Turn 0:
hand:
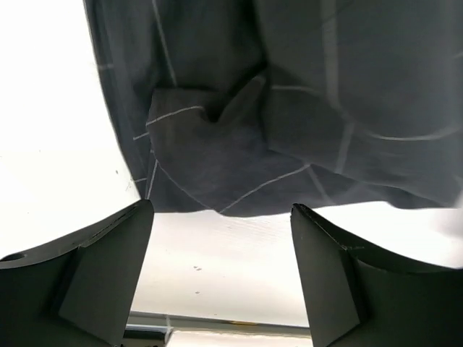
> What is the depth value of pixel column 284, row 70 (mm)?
150 mm
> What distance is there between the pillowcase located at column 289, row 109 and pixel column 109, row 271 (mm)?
121 mm
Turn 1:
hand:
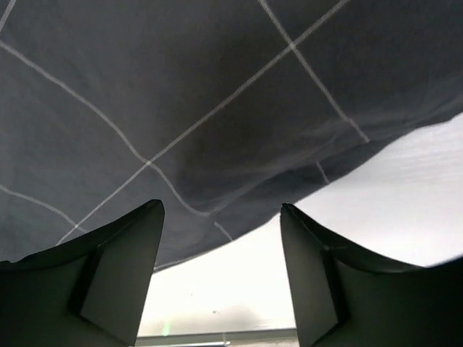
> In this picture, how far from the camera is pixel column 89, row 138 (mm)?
180 mm
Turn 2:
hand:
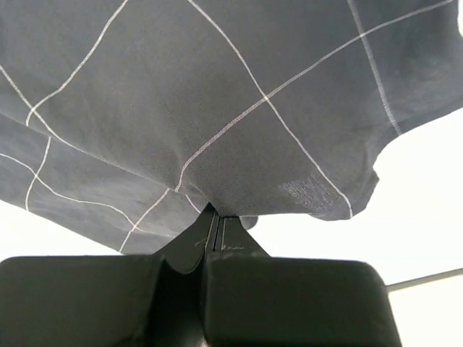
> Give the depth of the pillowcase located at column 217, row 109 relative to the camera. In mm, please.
150 mm
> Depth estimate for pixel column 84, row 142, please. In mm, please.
175 mm
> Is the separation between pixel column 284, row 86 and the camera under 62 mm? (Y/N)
N
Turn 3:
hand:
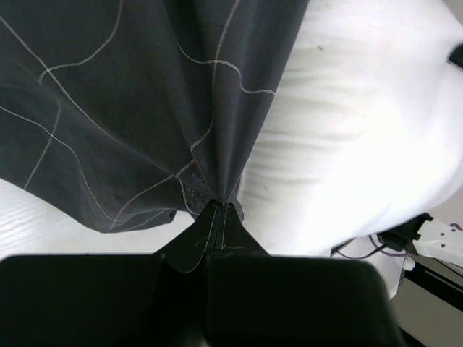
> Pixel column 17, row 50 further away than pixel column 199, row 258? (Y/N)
Y
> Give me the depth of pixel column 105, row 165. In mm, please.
225 mm
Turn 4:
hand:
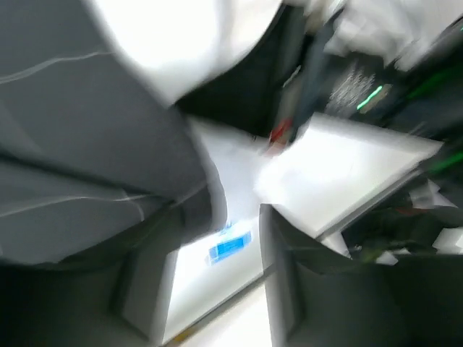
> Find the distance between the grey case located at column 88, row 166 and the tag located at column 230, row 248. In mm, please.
235 mm
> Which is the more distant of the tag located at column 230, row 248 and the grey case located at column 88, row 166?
the tag
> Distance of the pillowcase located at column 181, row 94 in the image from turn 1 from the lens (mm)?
144 mm
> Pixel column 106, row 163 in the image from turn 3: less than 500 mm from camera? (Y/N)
Y
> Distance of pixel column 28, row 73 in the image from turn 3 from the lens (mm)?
195 mm
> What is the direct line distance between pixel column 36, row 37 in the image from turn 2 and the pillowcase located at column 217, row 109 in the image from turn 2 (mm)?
105 mm
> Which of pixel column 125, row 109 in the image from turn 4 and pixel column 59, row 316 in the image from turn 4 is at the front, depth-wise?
pixel column 59, row 316 in the image from turn 4
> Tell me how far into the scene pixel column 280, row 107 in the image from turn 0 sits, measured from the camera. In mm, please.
161 mm
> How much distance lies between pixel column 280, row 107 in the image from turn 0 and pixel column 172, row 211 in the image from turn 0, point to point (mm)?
115 mm
